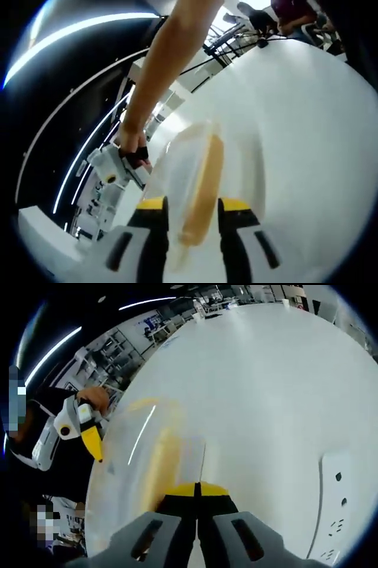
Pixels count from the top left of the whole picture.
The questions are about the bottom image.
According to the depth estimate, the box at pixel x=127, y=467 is 21.4 cm from the camera.
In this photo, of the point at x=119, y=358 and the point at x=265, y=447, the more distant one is the point at x=119, y=358.
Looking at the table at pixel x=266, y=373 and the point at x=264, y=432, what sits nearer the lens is the point at x=264, y=432.
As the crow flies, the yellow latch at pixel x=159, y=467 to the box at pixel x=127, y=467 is 9.2 cm.
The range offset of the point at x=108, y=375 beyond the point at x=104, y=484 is 303.6 cm.
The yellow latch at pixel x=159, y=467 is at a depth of 17.8 cm.
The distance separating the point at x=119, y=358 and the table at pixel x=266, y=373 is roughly 541.8 cm.
